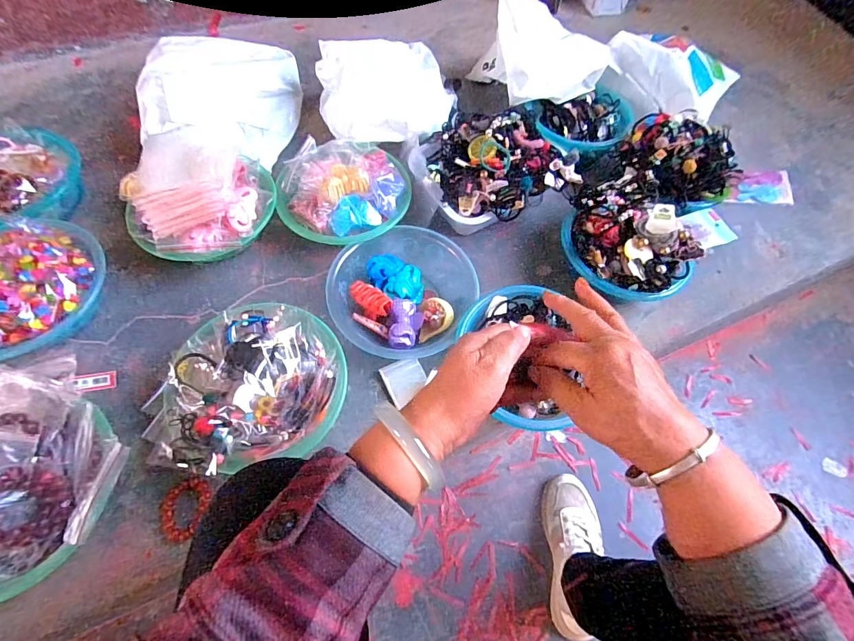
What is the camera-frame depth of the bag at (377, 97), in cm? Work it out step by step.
Opposite edges: (319, 98), (457, 98)
Physical span across the view ≈ 28.7 cm
Span in the image = 457 − 319 = 138 px
Focal length ≈ 400 px
Depth = focal length × physical span ÷ span in the image = 400 × 28.7 ÷ 138 = 83.2 cm
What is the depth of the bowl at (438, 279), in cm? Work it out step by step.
Opposite edges: (325, 292), (480, 292)
Physical span across the view ≈ 26.3 cm
Span in the image = 480 − 325 = 155 px
Depth = focal length × physical span ÷ span in the image = 400 × 26.3 ÷ 155 = 67.9 cm
